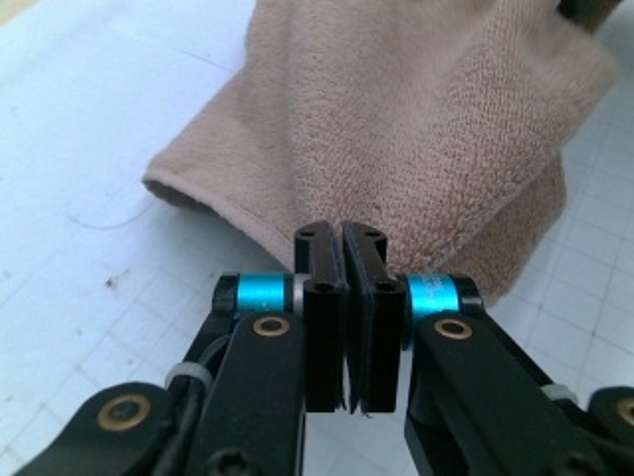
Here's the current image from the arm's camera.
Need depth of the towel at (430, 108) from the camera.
The depth is 6.6 in.
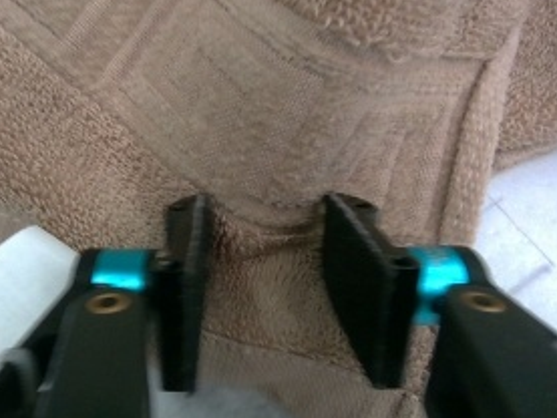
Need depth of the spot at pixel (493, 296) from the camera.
The depth is 2.9 in.
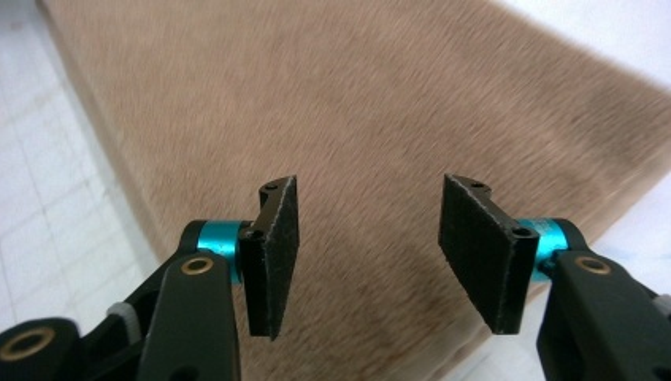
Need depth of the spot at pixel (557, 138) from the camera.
The depth is 5.3 in.
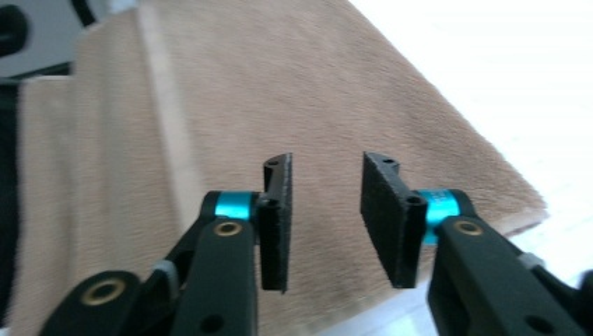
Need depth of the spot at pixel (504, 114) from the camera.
The depth is 8.2 in.
